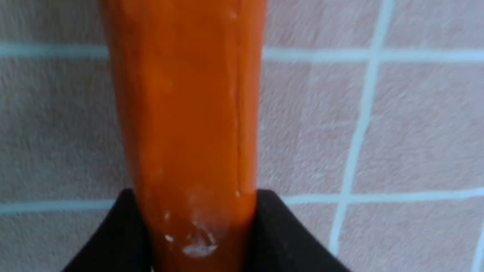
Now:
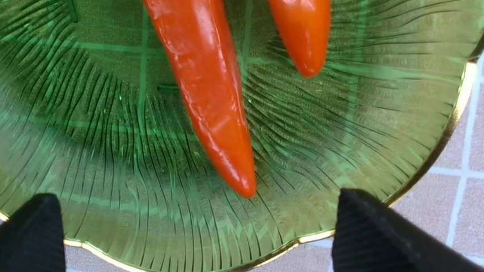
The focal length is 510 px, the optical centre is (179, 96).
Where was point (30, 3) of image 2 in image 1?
out of view
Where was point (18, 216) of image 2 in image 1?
on the gripper
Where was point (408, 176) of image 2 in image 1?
out of view
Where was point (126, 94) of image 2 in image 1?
out of view
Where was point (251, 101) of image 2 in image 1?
out of view
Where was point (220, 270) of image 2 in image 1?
out of view
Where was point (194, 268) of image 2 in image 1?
out of view
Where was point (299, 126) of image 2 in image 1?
out of view
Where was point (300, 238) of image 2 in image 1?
out of view
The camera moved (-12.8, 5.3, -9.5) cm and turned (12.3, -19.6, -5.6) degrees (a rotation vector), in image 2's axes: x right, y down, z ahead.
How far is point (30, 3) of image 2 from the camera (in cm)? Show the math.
In image 1: out of view, so can't triangulate
Estimated depth ≈ 25.0 cm
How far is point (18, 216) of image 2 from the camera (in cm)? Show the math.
In image 1: it moves with the camera, so can't triangulate
Estimated depth ≈ 10.3 cm
